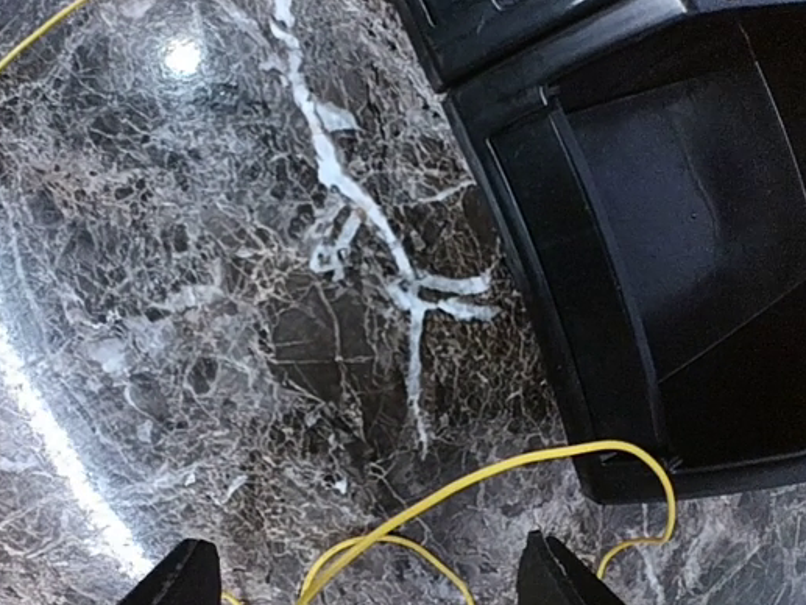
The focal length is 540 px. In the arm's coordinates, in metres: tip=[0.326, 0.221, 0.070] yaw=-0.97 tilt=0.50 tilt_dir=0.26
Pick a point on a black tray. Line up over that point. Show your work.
Black tray: at (674, 155)
Spot straight below the gripper: (333, 478)
Error right in the picture ~ 0.125 m
Error up in the picture ~ 0.106 m
Picture right, in the arm's axes = (cos(yaw), sin(yaw)) = (cos(-0.97), sin(-0.97)) = (0.565, -0.825)
Picture up, in the arm's axes = (-sin(yaw), cos(yaw)) = (0.825, 0.565)
Move = error right * picture right + error up * picture up = 0.125 * (0.565, -0.825) + 0.106 * (0.825, 0.565) = (0.158, -0.043) m
Target = tip + move = (0.326, 0.221) + (0.158, -0.043) = (0.484, 0.178) m
Length of the move = sqrt(0.158**2 + (-0.043)**2) = 0.164 m
Lined up already (within 0.02 m)? 0.164 >= 0.02, so no
